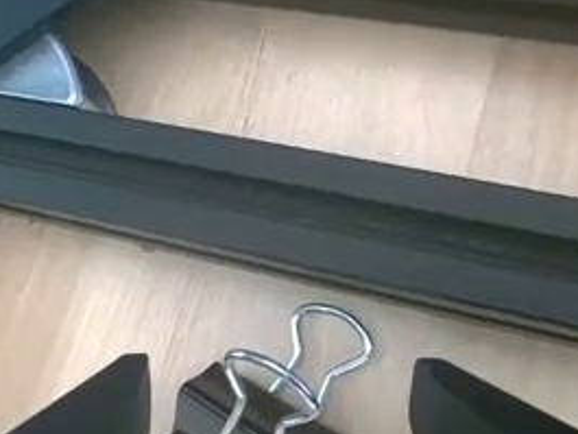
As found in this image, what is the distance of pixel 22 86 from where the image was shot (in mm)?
133

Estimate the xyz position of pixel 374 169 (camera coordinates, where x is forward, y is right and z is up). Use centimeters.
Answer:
(11.4, 1.3, 0.7)

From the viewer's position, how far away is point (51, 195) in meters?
0.127

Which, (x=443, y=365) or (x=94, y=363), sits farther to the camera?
(x=94, y=363)

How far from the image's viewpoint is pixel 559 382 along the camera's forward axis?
0.113m

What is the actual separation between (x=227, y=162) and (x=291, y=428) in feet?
0.151

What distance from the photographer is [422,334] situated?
120mm

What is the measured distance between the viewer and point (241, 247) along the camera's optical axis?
0.117m

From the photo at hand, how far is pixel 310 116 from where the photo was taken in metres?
0.140

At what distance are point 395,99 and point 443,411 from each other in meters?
0.064

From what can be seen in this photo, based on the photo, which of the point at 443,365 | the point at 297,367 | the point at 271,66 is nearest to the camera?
the point at 443,365

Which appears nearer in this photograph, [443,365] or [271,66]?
[443,365]

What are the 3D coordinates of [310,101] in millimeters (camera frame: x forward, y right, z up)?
(141, 4, 22)

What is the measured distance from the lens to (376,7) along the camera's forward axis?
0.139 m

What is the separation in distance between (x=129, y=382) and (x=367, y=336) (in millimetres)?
46

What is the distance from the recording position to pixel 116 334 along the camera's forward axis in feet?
0.431

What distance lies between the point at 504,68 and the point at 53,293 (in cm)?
9.5

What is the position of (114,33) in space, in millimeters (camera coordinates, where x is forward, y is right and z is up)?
(154, -38, 40)

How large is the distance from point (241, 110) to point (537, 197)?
0.061 m

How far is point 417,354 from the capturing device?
4.68 inches

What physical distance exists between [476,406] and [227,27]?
0.095 m

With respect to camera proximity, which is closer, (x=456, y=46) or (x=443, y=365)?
(x=443, y=365)

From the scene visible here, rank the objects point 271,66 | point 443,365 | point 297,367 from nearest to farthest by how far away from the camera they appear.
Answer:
point 443,365 < point 297,367 < point 271,66
